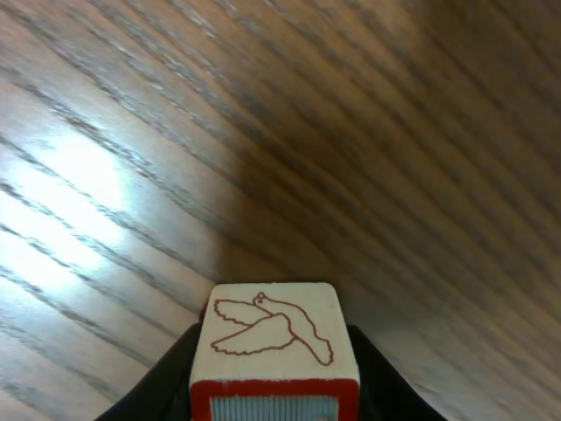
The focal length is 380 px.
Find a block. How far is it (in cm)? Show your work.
Location: (275, 372)
Edges: (196, 352), (352, 352)
Span in pixels = 352 − 196 = 156 px
Real span ≈ 2.9 cm
Distance from the camera = focal length × real span / span in pixels = 380 × 2.9 / 156 = 7.1 cm
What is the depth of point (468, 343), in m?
0.104
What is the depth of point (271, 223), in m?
0.087
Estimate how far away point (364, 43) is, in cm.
7.5
